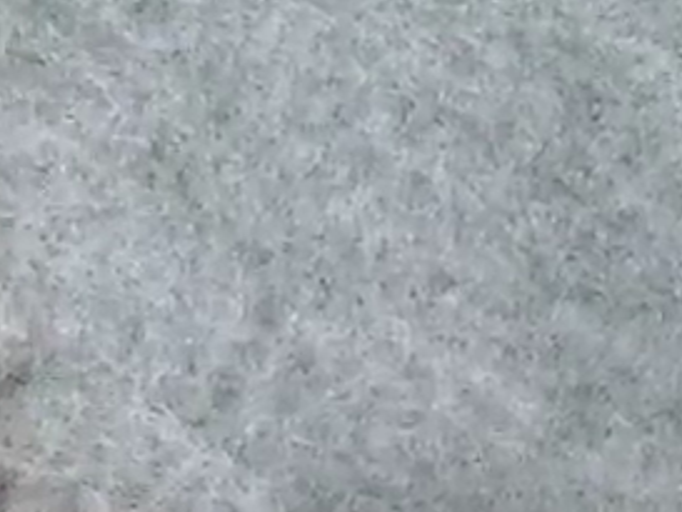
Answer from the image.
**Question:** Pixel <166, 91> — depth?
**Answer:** Close to 21.8 centimetres.

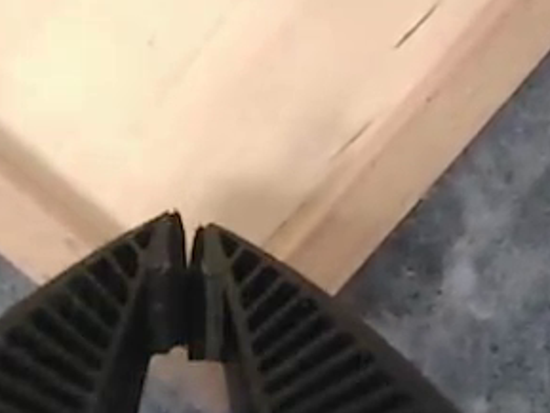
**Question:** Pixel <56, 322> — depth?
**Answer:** Close to 10.2 centimetres.

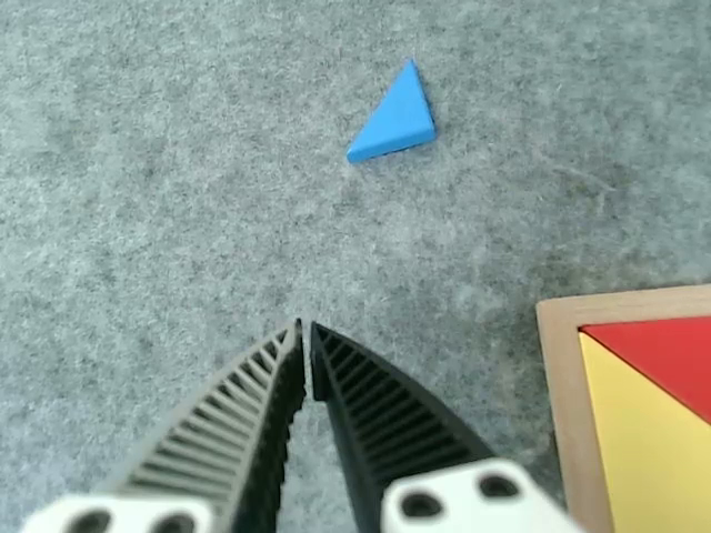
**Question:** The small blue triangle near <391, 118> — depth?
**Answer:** Close to 18.5 centimetres.

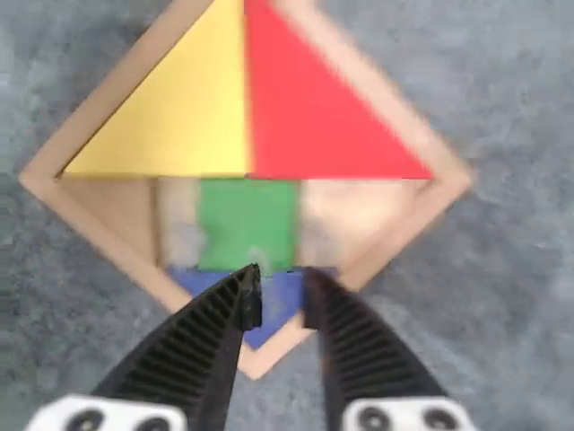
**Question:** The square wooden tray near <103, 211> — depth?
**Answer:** Close to 15.2 centimetres.

